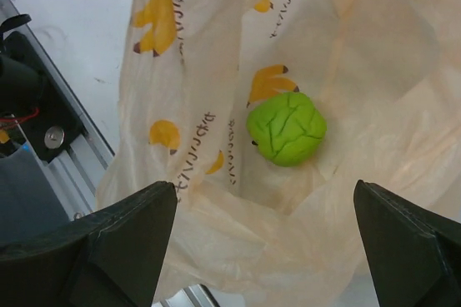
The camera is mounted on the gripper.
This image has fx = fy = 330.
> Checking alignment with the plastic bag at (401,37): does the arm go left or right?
Going by the photo, right.
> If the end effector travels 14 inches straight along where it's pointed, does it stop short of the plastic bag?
No.
